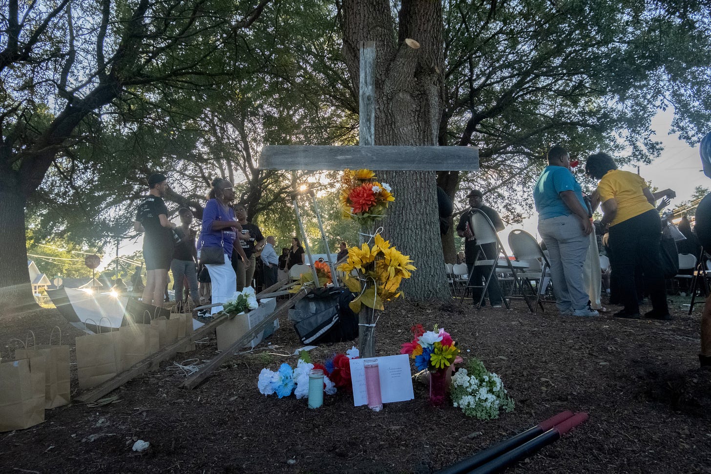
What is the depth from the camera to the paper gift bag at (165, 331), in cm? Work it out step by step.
Opposite edges: (162, 317), (162, 348)
Physical size parallel to the image plane ~ 28.5 cm
Size in the image = 348 - 317 = 31 px
Focal length ~ 440 px
Distance from the camera = focal length * physical size / size in the image = 440 * 28.5 / 31 = 404.5 cm
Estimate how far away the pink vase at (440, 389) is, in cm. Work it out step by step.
Opposite edges: (439, 368), (436, 406)
Physical size parallel to the image plane ~ 21.7 cm
Size in the image = sqrt((439 - 436)**2 + (406 - 368)**2) = 38 px
Distance from the camera = focal length * physical size / size in the image = 440 * 21.7 / 38 = 251.3 cm
